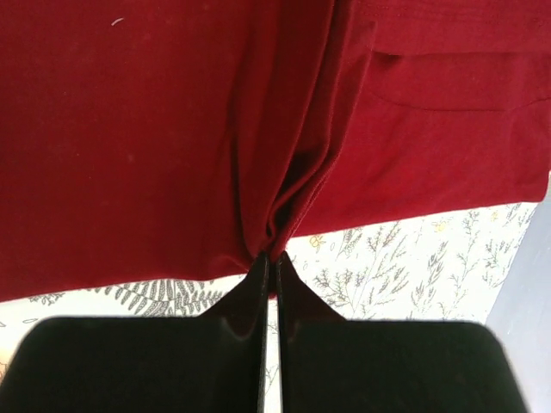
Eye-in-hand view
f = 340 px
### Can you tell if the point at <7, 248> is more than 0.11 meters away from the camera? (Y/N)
Y.

